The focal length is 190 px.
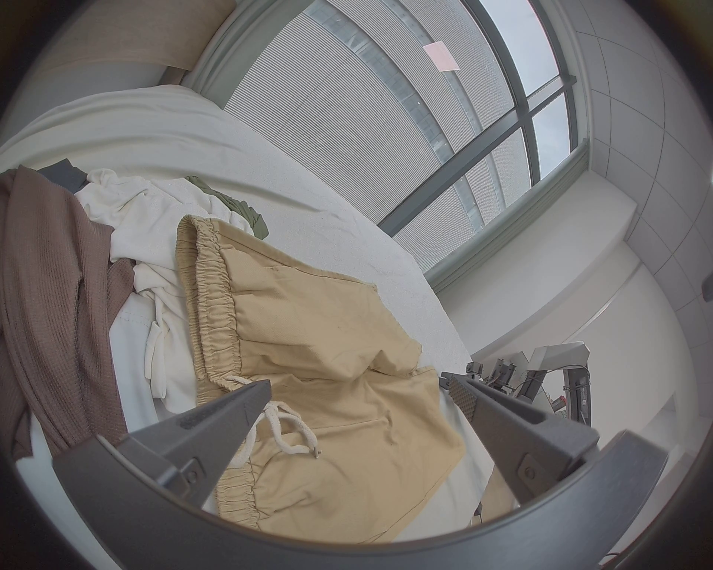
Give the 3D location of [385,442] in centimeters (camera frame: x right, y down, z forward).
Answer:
(4.4, 23.2, 23.2)

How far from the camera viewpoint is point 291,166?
0.73 m

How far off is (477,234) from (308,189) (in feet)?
5.45

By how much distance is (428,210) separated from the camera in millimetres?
1424

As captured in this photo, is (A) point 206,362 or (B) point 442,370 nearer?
(A) point 206,362

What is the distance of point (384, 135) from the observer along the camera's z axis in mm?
1020

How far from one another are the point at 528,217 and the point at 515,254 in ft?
1.37

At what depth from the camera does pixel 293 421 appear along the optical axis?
0.16 meters

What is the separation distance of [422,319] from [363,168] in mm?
1032

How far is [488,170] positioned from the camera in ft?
4.05

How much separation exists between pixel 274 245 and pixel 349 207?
810mm

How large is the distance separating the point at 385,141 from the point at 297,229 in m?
1.05

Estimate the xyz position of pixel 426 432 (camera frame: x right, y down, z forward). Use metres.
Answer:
(0.138, 0.286, 0.303)

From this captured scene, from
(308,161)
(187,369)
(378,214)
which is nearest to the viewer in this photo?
(187,369)

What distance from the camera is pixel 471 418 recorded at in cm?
6.9

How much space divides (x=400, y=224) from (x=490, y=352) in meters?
1.83

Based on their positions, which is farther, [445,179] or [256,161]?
[445,179]

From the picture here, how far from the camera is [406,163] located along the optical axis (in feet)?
3.92

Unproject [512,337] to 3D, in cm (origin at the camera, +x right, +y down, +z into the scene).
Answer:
(177.3, 59.5, 176.1)

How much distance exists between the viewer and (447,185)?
1.25 m

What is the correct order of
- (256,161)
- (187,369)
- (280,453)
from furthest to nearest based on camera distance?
(256,161)
(280,453)
(187,369)

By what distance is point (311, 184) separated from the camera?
2.498 feet

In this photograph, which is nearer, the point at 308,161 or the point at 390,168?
the point at 308,161
